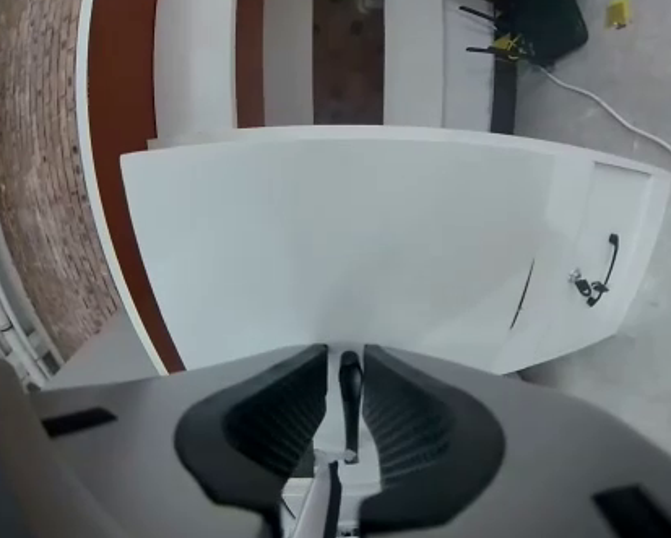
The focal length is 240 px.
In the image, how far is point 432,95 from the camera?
477 millimetres

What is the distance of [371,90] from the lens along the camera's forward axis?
55.8 cm

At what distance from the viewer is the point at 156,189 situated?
0.08 metres

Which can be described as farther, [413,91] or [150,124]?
[413,91]

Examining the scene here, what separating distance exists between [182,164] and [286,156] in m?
0.04

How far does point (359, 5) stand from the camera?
0.43m

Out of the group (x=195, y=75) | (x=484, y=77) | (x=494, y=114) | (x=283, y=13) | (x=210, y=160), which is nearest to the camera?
(x=210, y=160)

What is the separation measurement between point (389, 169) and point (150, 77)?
0.776 ft

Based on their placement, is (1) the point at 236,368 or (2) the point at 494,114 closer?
(1) the point at 236,368

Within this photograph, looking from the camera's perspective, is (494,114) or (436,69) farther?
(494,114)

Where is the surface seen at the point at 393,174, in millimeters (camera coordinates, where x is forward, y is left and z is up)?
(85, -22, 35)

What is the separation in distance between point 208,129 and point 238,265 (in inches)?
5.78

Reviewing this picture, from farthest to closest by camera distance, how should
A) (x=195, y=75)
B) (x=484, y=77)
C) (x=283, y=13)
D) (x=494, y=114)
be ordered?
1. (x=494, y=114)
2. (x=484, y=77)
3. (x=283, y=13)
4. (x=195, y=75)

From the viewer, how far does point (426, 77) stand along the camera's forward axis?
454 mm

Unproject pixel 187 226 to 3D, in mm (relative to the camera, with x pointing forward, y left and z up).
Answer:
(90, 60, 16)

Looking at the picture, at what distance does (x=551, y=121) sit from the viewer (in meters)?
0.41

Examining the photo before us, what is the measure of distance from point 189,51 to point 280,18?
0.52 m

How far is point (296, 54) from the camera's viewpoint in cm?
46.6

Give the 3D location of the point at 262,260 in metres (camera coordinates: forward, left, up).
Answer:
(0.097, 0.030, 0.003)

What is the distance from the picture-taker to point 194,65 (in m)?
0.14

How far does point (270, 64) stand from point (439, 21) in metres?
0.45

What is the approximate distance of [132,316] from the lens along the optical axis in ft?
0.59

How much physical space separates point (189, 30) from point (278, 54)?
0.48 meters
